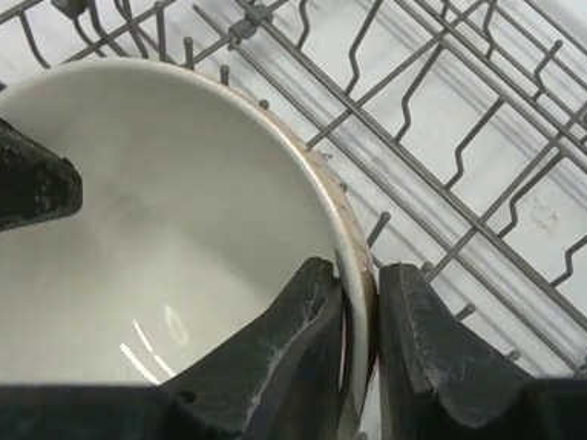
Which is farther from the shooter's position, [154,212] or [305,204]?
[154,212]

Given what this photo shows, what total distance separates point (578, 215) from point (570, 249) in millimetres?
30

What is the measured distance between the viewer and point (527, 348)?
417 millimetres

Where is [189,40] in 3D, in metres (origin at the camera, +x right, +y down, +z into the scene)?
(-0.069, -0.121, 0.454)

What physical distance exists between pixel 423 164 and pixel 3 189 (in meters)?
0.331

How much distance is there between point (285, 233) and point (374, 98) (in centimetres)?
31.9

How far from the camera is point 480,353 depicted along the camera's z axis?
8.9 centimetres

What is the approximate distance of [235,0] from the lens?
0.444m

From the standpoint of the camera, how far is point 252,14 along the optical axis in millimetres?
438

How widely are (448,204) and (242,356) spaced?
0.376m

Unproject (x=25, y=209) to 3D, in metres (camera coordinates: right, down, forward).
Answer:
(-0.064, -0.003, 0.168)

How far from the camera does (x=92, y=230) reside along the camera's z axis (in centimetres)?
18.9

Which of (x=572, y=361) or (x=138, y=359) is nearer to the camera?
(x=138, y=359)

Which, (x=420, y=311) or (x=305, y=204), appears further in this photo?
(x=305, y=204)

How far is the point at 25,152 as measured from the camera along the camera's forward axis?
0.161 meters

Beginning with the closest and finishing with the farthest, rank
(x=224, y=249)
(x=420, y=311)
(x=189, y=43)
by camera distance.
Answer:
(x=420, y=311) → (x=224, y=249) → (x=189, y=43)

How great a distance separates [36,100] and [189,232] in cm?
5.1

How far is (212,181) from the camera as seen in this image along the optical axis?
0.571 feet

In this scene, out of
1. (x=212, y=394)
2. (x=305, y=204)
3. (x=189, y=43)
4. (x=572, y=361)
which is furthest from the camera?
(x=189, y=43)

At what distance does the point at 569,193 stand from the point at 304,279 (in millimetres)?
388

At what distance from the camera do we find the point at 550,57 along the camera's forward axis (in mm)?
479

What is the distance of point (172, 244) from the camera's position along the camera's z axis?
0.619 feet

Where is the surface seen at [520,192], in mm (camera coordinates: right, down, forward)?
(158, -19, 448)
